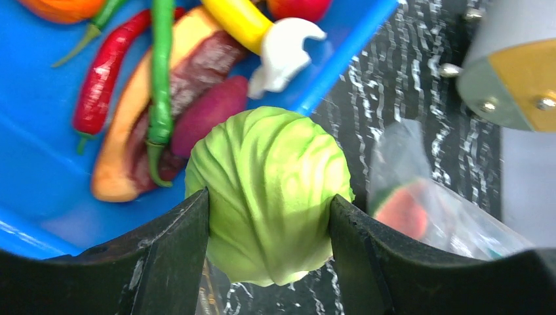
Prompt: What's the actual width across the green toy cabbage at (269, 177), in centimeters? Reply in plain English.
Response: The estimated width of the green toy cabbage at (269, 177) is 7.0 centimeters.

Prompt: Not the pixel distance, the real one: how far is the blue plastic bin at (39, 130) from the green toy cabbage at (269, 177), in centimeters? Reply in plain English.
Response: The blue plastic bin at (39, 130) and the green toy cabbage at (269, 177) are 24.9 centimeters apart.

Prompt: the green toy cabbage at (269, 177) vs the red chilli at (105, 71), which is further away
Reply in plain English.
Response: For the green toy cabbage at (269, 177) versus the red chilli at (105, 71), the deeper object is the red chilli.

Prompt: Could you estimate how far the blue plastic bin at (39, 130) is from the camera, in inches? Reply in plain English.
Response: The blue plastic bin at (39, 130) is at a depth of 10.0 inches.

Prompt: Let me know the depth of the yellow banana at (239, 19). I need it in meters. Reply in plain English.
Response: The distance between the lens and the yellow banana at (239, 19) is 0.275 meters.

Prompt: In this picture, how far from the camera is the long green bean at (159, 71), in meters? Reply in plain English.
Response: The camera sees the long green bean at (159, 71) at a depth of 0.253 meters.

